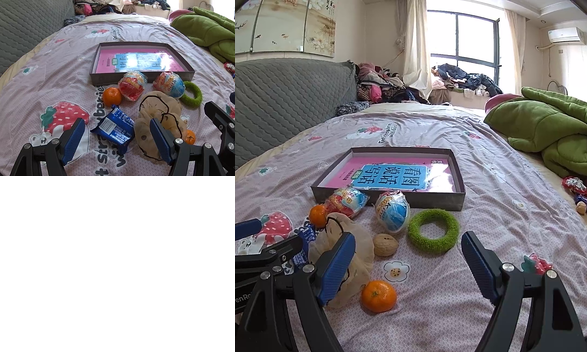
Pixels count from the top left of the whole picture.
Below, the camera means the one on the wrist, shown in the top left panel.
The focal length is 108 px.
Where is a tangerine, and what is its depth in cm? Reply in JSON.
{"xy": [111, 96], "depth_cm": 21.1}
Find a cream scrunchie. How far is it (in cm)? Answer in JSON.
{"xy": [156, 110], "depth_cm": 16.4}
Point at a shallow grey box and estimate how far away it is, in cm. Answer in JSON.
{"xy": [152, 75], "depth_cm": 25.9}
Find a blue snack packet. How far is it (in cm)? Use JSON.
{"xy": [115, 129], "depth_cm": 16.7}
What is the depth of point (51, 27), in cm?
79.7
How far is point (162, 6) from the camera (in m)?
2.002
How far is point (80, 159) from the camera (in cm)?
14.2
